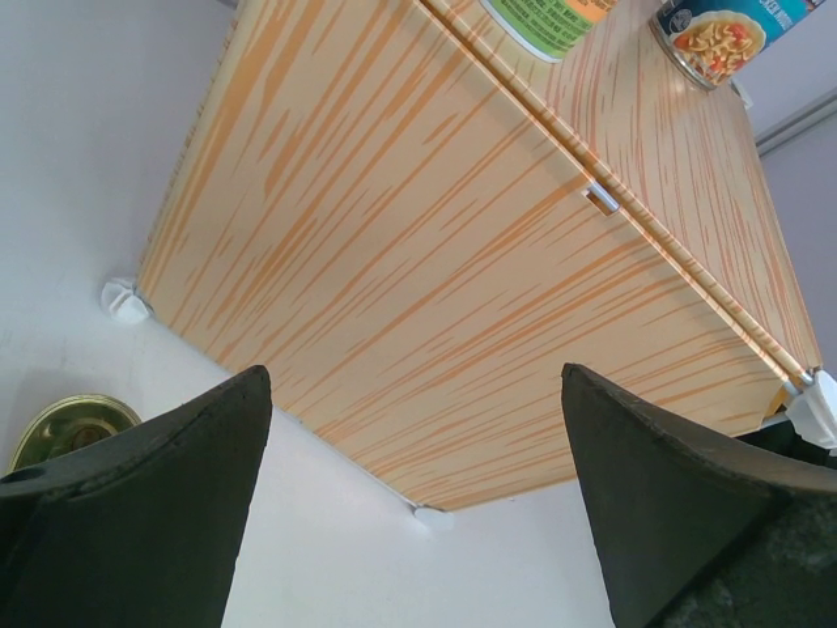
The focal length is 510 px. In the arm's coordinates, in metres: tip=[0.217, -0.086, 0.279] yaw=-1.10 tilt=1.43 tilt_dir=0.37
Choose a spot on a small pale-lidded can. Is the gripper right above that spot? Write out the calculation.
Small pale-lidded can: at (710, 38)
Going straight down, the gripper lands at: (181, 507)
Gap right in the image ≈ 0.241 m
Gap up in the image ≈ 0.324 m
Image right, in the arm's axes = (cos(yaw), sin(yaw)) = (cos(-1.10), sin(-1.10)) = (0.454, -0.891)
Image up, in the arm's axes = (-sin(yaw), cos(yaw)) = (0.891, 0.454)
Move = gap right · image right + gap up · image up = 0.241 · (0.454, -0.891) + 0.324 · (0.891, 0.454) = (0.398, -0.068) m
Target = tip + move = (0.217, -0.086) + (0.398, -0.068) = (0.615, -0.154) m
Distance to move = √(0.398² + (-0.068)²) = 0.404 m
Lined up (within 0.02 m)? 0.404 ≥ 0.02, so no
